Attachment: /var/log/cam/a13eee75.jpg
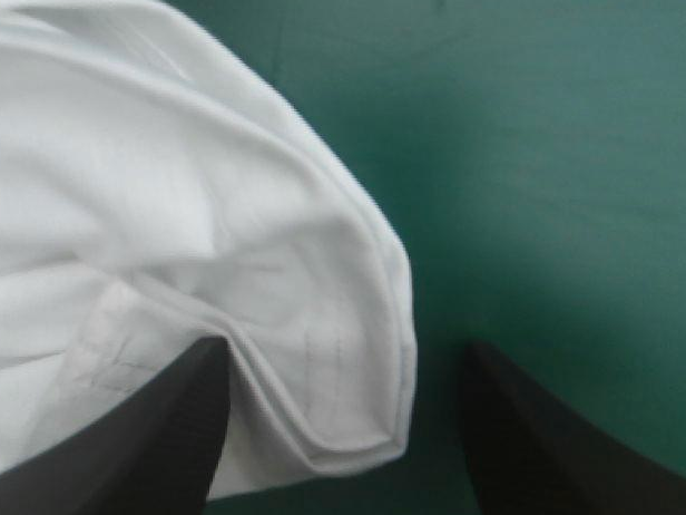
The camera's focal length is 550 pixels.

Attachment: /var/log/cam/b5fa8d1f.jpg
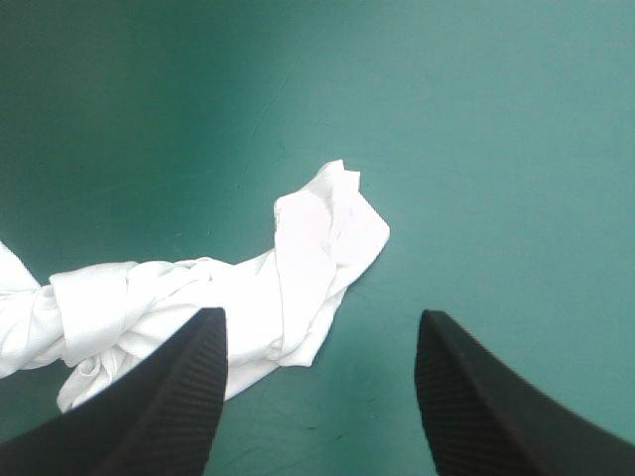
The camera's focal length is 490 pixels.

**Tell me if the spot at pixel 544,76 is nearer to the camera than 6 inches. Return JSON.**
{"value": false}

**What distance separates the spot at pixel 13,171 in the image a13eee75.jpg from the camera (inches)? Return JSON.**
{"value_in": 4.4}

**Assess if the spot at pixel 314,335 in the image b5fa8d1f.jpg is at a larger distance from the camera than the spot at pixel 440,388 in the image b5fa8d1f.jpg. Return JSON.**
{"value": true}

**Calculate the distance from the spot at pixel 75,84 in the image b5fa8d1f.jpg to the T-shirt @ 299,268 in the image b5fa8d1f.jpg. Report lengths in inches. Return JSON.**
{"value_in": 9.8}

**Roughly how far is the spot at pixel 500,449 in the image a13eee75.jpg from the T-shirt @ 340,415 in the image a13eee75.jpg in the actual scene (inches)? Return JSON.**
{"value_in": 1.5}

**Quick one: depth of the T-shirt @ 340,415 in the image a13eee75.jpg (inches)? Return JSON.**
{"value_in": 4.8}

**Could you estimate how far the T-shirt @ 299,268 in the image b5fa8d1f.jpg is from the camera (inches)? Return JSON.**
{"value_in": 13.3}

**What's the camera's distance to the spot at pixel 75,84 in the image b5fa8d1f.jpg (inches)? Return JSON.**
{"value_in": 16.2}

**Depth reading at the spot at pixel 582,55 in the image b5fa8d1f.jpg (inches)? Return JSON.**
{"value_in": 15.2}

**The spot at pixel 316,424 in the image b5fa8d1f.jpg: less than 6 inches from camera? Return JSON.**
{"value": false}

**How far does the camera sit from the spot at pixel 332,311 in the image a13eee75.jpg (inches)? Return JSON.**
{"value_in": 4.6}

